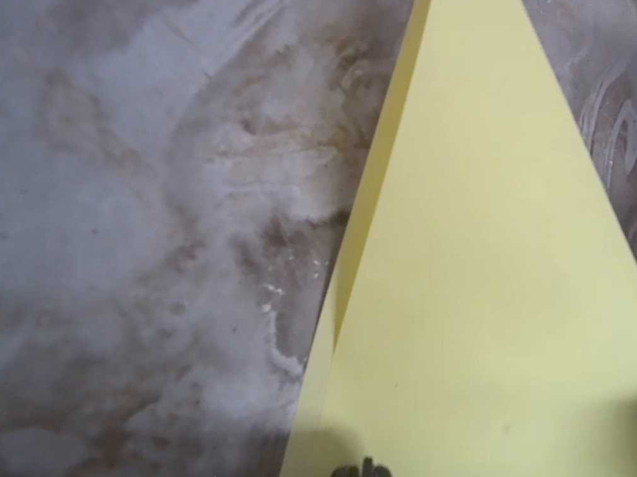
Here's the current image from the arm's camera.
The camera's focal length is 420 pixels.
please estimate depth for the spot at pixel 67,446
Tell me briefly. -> It's roughly 74 mm from the lens.
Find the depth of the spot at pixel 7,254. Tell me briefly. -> Close to 73 mm.
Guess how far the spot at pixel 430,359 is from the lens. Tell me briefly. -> The spot at pixel 430,359 sits about 101 mm away.
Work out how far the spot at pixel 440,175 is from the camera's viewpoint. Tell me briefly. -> That's 101 mm.
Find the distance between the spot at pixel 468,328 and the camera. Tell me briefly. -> Depth: 103 mm.
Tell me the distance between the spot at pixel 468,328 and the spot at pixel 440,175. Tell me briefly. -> roughly 37 mm
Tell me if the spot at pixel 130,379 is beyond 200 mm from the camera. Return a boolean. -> false
